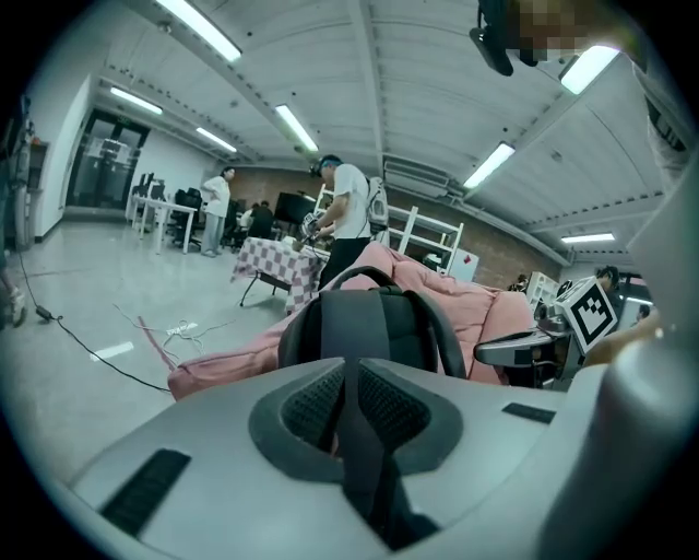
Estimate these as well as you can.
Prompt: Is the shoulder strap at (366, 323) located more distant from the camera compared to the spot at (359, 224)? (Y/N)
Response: N

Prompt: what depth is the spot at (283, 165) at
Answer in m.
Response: 3.884 m

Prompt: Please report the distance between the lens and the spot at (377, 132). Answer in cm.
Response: 209.7 cm

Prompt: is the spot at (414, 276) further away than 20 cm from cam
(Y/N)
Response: Y

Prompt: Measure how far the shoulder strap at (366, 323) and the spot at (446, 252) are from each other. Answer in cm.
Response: 351.6 cm

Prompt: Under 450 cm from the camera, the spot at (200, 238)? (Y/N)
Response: Y

